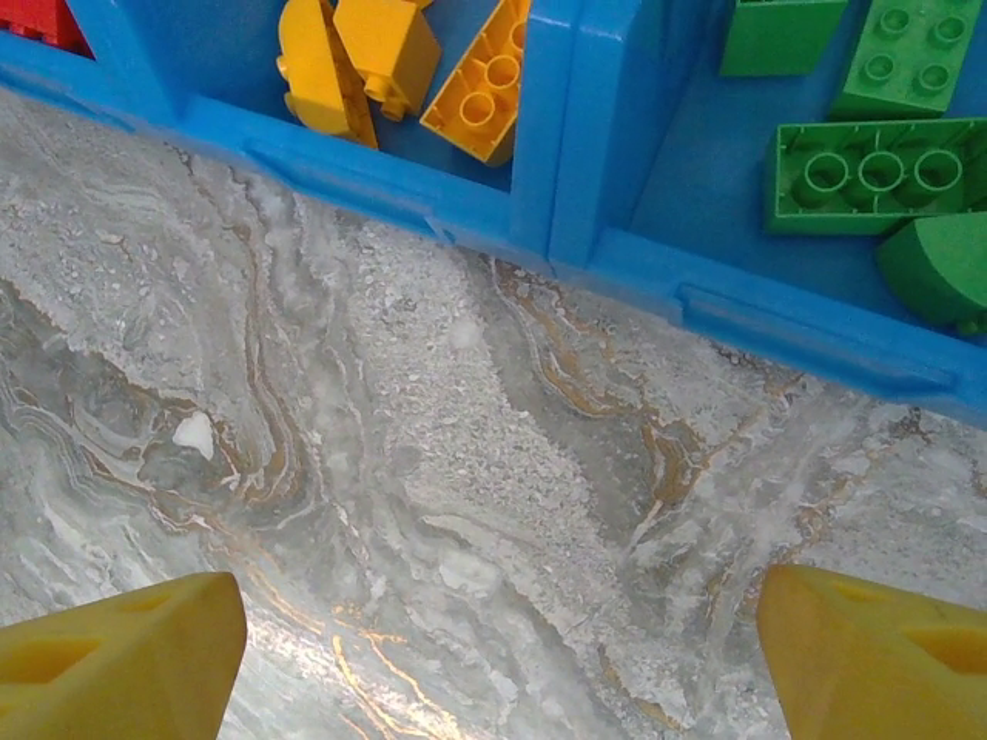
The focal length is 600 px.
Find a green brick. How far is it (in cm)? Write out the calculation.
Location: (779, 37)
Edge pixels: (728, 37), (830, 37)
Apparent size = 830 - 728 = 102 px
Actual size ≈ 3.2 cm
Distance = focal length * actual size / apparent size = 600 * 3.2 / 102 = 18.8 cm
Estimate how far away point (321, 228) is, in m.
0.258
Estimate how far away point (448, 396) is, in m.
0.239
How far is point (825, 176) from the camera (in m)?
0.200
